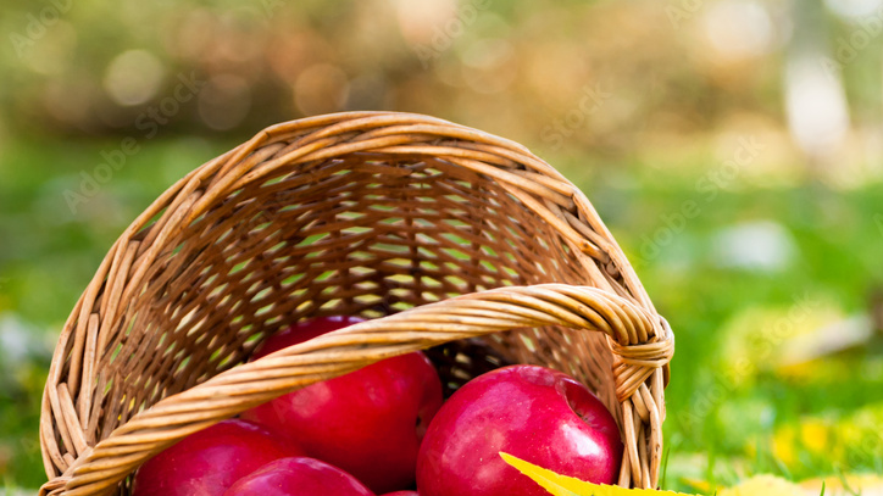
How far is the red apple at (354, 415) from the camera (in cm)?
138.4
